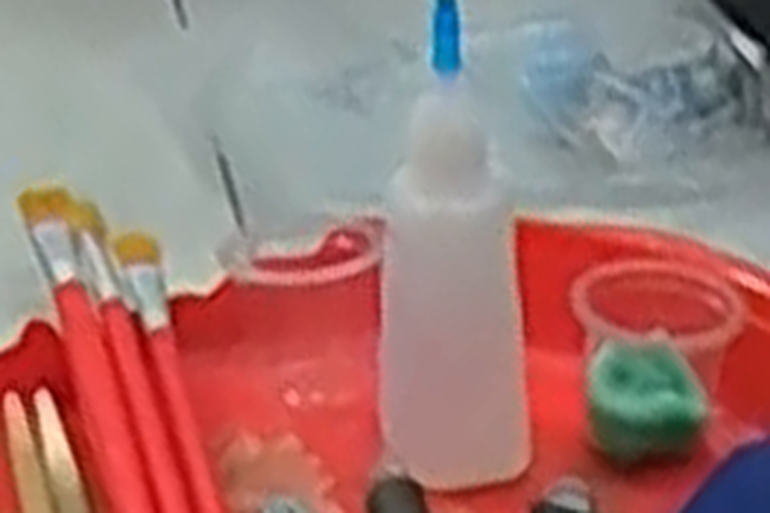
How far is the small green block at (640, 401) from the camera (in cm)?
50.3
